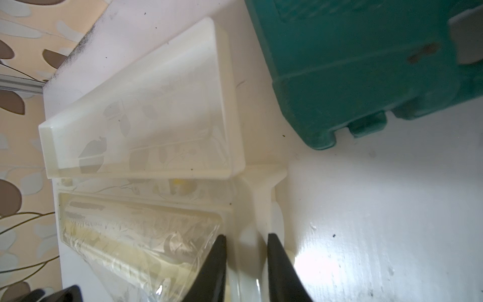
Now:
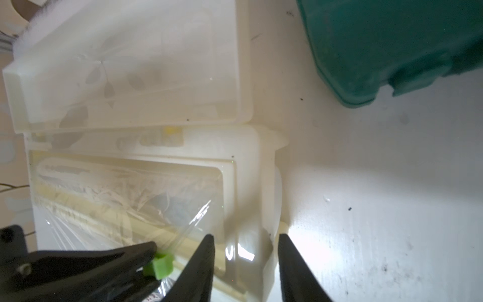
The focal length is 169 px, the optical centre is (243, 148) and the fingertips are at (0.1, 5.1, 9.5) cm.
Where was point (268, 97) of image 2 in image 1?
[256, 134]
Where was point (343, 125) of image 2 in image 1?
[321, 159]
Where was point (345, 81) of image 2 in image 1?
[303, 135]
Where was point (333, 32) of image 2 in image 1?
[289, 98]
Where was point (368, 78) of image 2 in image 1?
[319, 135]
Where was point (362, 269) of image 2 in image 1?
[351, 294]
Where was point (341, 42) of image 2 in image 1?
[296, 105]
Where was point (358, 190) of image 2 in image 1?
[339, 218]
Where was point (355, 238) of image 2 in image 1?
[342, 264]
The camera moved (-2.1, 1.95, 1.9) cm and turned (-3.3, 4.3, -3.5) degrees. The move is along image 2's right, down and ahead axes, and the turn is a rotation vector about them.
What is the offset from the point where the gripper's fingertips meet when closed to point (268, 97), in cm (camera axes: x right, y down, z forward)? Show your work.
In image 1: (256, 134)
Lens distortion: small, but non-square pixels can throw off triangulation
Depth by eye ≈ 14.7 cm
Right of the camera ≈ 2.2 cm
Down from the camera ≈ -4.1 cm
Offset = (right, down, depth) - fingertips = (2.2, -4.1, 14.7) - (0.1, 5.1, 9.5) = (2.1, -9.2, 5.2) cm
Is that point where the fingertips would close? no
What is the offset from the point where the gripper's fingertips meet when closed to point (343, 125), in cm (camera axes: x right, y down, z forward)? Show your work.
In image 1: (321, 159)
Lens distortion: small
Without the rotation = (321, 159) rotated by (3.3, -4.3, 3.5) degrees = (305, 153)
Disparity in x = 305 - 343 = -38 px
Pixels from centre = 305 - 243 = 62 px
Depth = (focal length · move right - pixels from centre · move ahead) / disparity = (169 · (-2.1) - 62 · 1.9) / (-38) = (-354.9 - 117.8) / (-38) = -472.7 / (-38) = 12.4 cm
Right of the camera = (x - centre x) · depth / focal length = (343 - 243) · 12.4 / 169 = 7.3 cm
Down from the camera = (y - centre y) · depth / focal length = (125 - 148) · 12.4 / 169 = -1.7 cm
Offset = (right, down, depth) - fingertips = (7.3, -1.7, 12.4) - (0.1, 5.1, 9.5) = (7.2, -6.8, 2.9) cm
Is that point where the fingertips would close? no
